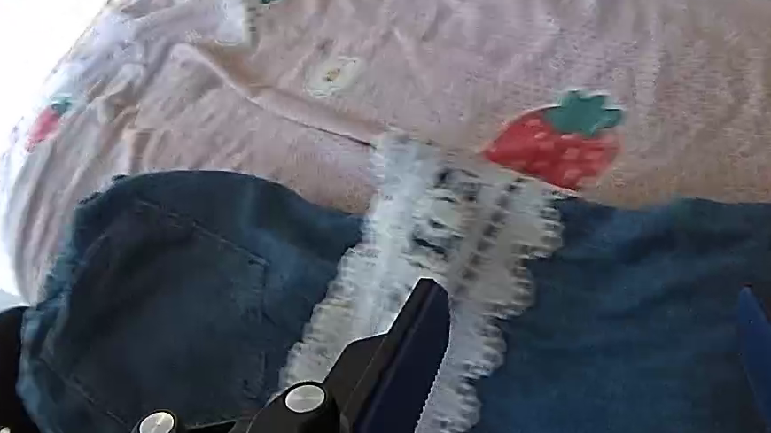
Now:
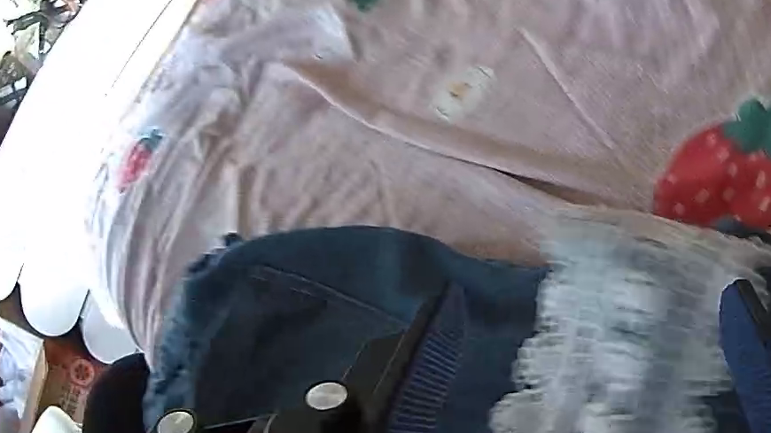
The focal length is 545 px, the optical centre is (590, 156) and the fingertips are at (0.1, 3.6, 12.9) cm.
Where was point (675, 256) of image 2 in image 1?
[483, 186]
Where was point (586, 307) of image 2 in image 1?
[396, 221]
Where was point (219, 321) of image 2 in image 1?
[98, 243]
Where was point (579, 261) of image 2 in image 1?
[399, 178]
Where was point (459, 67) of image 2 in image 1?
[336, 56]
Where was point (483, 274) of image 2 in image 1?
[324, 217]
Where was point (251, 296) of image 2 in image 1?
[128, 225]
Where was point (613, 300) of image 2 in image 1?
[417, 213]
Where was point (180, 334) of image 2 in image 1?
[64, 263]
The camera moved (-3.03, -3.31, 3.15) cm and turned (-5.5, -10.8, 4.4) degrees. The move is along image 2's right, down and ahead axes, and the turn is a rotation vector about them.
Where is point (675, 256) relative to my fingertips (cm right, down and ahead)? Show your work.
Same point in image 1: (483, 186)
Lens distortion: small
Corrected for the turn = (483, 186) rotated by (5.5, 10.8, -4.4) degrees = (588, 138)
Disparity in y = 138 - 256 = -118 px
Pixels from centre = 138 - 156 = -18 px
Depth = (focal length * move down - pixels from centre * move ahead) / disparity = (545 * (-3.31) - (-18) * 3.15) / (-118) = (-1803.95 - (-56.7)) / (-118) = -1747.25 / (-118) = 14.8 cm
Right of the camera = (x - centre x) * depth / focal length = (675 - 590) * 14.8 / 545 = 2.3 cm
Down from the camera = (y - centre y) * depth / focal length = (256 - 156) * 14.8 / 545 = 2.7 cm
From the fingertips = (right, down, depth) - fingertips = (2.3, 2.7, 14.8) - (0.1, 3.6, 12.9) = (2.2, -0.9, 1.9) cm
Would the fingertips close on that exact spot? no
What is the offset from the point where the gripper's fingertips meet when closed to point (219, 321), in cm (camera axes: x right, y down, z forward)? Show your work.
Same point in image 1: (98, 243)
Lens distortion: significant, but it mostly cancels in the depth
Corrected for the turn = (98, 243) rotated by (5.5, 10.8, -4.4) degrees = (268, 211)
Disparity in y = 211 - 321 = -110 px
Pixels from centre = 211 - 156 = 55 px
Depth = (focal length * move down - pixels from centre * move ahead) / disparity = (545 * (-3.31) - 55 * 3.15) / (-110) = (-1803.95 - 173.25) / (-110) = -1977.2 / (-110) = 18.0 cm
Right of the camera: about -15.5 cm
Down from the camera: about 6.9 cm
From the fingertips = (right, down, depth) - fingertips = (-15.5, 6.9, 18.0) - (0.1, 3.6, 12.9) = (-15.6, 3.3, 5.1) cm
Would the fingertips close on that exact spot? no
